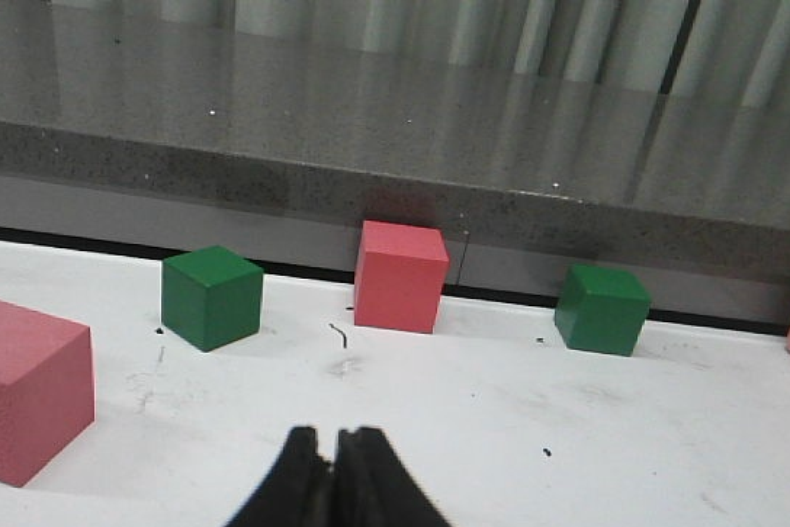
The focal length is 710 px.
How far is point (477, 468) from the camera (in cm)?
39.7
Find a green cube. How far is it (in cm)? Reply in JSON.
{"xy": [212, 289], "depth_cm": 44.6}
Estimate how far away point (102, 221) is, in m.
0.570
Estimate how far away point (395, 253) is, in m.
0.498
